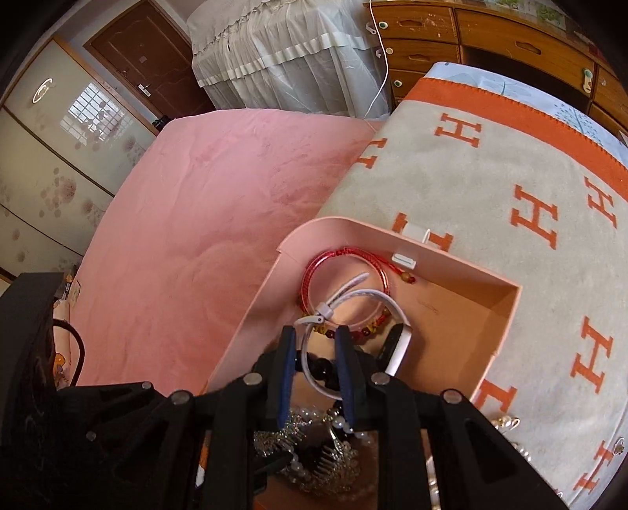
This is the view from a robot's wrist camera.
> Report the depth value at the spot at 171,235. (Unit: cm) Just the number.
54.8
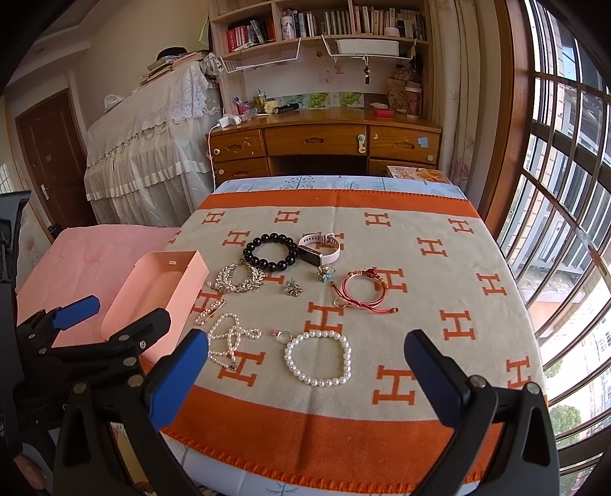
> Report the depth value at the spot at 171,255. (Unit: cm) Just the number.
34.3
